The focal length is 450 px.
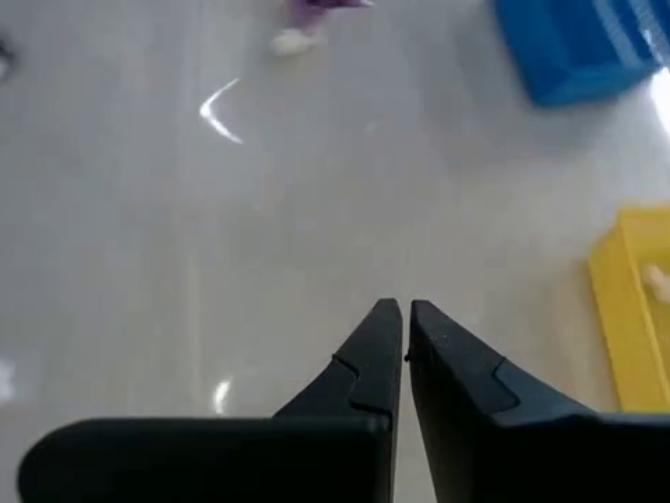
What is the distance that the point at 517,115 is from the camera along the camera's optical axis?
34.6cm

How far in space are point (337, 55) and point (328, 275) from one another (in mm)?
176

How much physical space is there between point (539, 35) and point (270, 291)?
0.854ft

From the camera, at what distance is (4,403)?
0.26m

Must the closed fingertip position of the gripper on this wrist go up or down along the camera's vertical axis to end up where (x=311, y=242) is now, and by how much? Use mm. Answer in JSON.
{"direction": "up", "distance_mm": 24}

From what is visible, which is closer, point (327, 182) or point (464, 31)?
point (327, 182)

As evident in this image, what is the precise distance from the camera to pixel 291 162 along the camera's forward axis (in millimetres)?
317

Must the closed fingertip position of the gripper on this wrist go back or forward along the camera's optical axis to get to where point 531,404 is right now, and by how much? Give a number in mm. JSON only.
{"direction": "back", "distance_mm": 48}

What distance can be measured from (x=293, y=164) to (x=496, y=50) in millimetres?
198

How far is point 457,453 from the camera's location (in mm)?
73

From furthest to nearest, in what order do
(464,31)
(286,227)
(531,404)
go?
1. (464,31)
2. (286,227)
3. (531,404)

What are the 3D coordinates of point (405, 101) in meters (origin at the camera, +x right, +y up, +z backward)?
(0.054, 0.114, -0.341)

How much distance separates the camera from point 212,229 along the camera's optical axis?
0.975 feet

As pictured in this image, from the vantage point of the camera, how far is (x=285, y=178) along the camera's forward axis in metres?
0.31

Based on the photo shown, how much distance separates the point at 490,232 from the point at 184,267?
0.20m

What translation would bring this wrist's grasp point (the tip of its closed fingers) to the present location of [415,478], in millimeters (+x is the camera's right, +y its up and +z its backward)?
(28, -113, -151)

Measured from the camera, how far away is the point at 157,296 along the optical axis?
28.1 centimetres

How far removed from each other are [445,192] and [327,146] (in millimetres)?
90

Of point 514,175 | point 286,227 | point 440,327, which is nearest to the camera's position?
point 440,327

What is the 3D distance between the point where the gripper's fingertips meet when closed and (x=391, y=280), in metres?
0.19

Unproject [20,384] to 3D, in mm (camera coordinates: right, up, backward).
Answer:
(-172, -73, -260)

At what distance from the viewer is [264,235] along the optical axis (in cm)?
29.8

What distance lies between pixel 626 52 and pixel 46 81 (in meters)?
0.44

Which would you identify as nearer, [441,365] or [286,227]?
[441,365]

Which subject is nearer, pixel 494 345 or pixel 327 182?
pixel 494 345

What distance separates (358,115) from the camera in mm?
333

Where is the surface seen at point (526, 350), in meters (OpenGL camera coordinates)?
(0.126, -0.064, -0.288)
